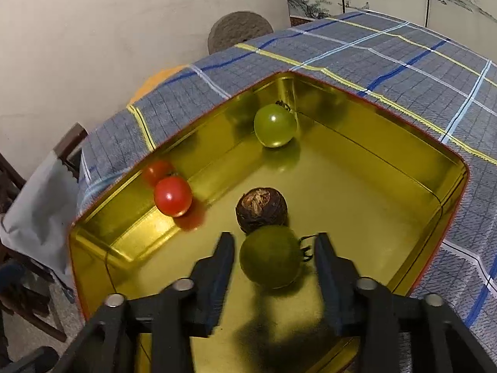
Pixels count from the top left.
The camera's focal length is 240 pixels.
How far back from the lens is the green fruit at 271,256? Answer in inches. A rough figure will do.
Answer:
~5 inches
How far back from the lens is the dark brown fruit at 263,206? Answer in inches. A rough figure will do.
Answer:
~6 inches
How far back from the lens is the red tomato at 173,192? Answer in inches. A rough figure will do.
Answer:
~6 inches
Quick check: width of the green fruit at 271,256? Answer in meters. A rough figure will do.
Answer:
~0.03 meters
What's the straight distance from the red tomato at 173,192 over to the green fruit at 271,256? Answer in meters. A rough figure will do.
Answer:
~0.09 meters
